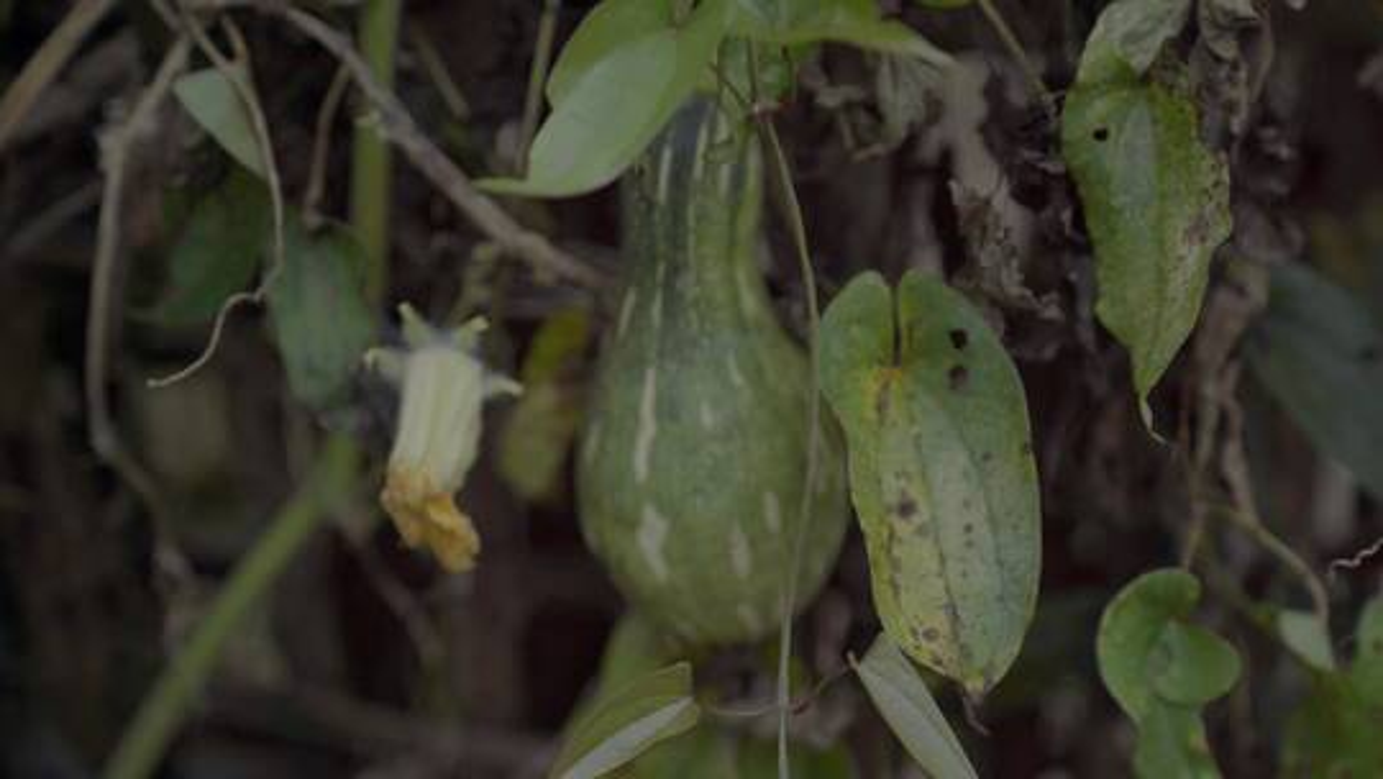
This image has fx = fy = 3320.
Give me the depth of the hanging green gourd. Answer: 1063 millimetres.
I'm curious how wide the leaf with brown spots at (936, 472) is. Answer: 53 millimetres.
The leaf with brown spots at (936, 472), length end to end? Answer: 126 millimetres.
Between the two, the hanging green gourd and the wilted yellow flower, which is the larger? Answer: The hanging green gourd.
Give an estimate of the distance between the wilted yellow flower at (436, 434) and the hanging green gourd at (705, 403). Answer: 87 millimetres.
